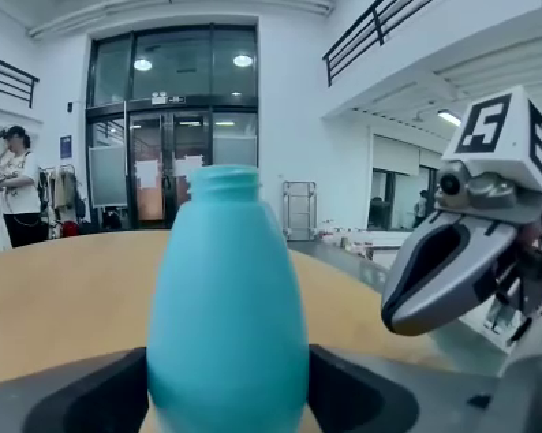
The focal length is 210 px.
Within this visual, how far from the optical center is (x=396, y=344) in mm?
183

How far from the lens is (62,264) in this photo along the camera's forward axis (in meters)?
0.292

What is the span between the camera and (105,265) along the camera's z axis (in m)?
0.318

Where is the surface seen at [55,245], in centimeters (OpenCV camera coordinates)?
(-68.7, 6.9, 43.5)

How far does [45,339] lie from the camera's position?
0.104m

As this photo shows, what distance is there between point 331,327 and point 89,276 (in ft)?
1.282

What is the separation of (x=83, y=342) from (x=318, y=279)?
34.9 cm

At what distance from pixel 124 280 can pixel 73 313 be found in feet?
0.362

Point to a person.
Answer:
(12, 182)

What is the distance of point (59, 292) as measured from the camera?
0.624 ft

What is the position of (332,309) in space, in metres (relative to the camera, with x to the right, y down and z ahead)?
(0.083, 0.117, 0.251)

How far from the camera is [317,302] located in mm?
268

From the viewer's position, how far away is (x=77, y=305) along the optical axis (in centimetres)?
17.4

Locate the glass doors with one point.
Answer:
(175, 167)

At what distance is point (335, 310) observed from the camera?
0.815 feet
